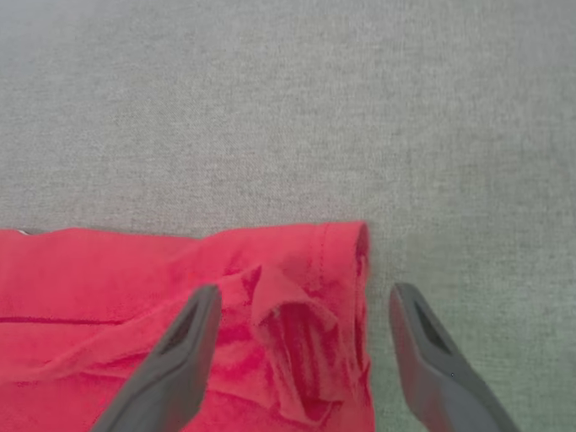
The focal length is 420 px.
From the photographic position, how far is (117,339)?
6.68 inches

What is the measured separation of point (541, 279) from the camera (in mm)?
149

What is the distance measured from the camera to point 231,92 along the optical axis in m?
0.221

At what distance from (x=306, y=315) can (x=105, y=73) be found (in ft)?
0.670

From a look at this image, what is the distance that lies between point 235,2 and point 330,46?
2.99 inches

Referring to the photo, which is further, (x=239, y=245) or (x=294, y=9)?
(x=294, y=9)

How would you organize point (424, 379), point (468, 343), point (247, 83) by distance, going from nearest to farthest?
point (424, 379)
point (468, 343)
point (247, 83)

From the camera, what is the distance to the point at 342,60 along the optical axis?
0.210 meters

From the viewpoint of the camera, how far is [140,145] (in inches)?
8.79

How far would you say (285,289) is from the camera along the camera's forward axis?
14.0cm

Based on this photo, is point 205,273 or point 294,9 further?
point 294,9

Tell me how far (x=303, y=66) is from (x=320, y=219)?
87 millimetres

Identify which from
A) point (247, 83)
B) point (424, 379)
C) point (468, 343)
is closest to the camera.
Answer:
point (424, 379)

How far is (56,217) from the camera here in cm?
22.1

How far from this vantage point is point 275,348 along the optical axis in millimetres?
141

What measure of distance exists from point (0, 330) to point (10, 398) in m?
0.031

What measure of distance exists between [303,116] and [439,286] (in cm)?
10.2

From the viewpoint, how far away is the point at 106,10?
288 mm

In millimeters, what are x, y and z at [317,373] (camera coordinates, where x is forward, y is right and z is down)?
(144, 11, 55)

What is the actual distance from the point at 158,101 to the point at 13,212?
4.03 inches

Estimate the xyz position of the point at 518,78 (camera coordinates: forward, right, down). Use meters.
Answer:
(0.181, 0.103, -0.061)

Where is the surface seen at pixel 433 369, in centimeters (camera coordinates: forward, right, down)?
(7.8, 2.8, 2.9)

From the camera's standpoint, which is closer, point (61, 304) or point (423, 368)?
point (423, 368)
